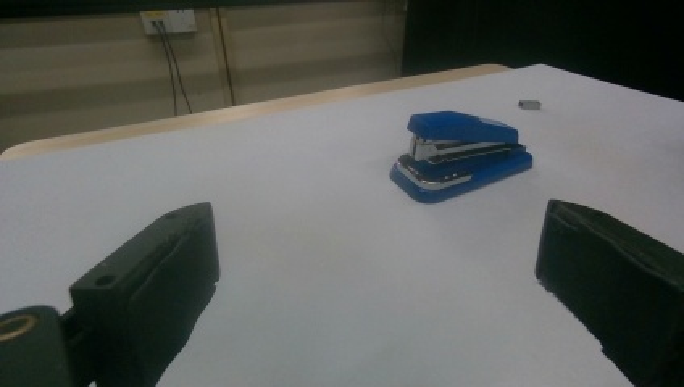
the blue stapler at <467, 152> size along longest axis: 11.5 centimeters
